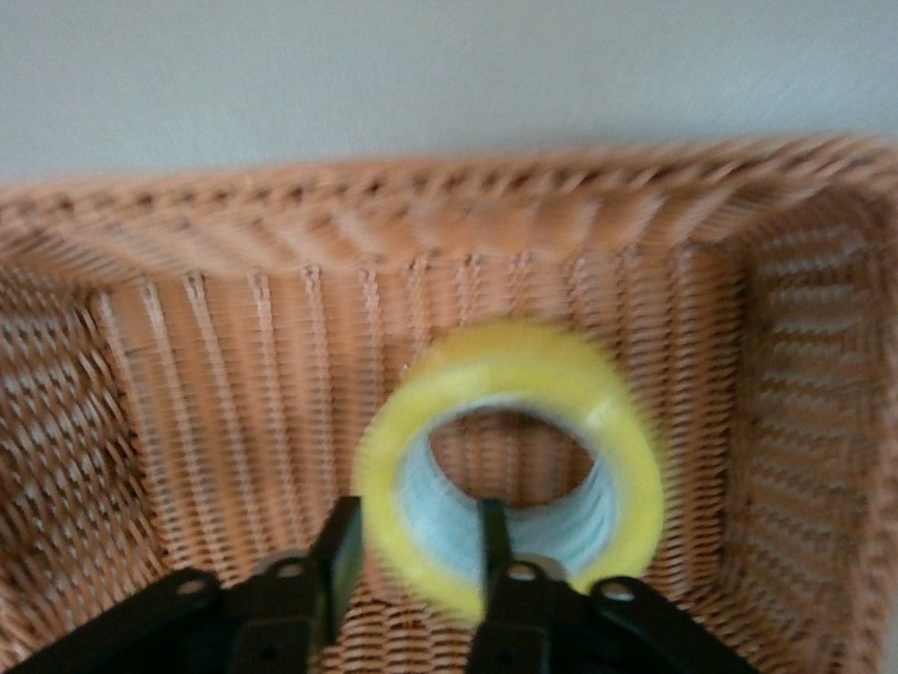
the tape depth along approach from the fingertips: 2.7 cm
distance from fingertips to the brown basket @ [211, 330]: 13.7 cm
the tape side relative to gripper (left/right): Right
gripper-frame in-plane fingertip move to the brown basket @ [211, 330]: Left: 9.5 cm, up: 6.1 cm
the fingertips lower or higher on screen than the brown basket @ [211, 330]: Lower
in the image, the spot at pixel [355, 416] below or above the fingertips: Above
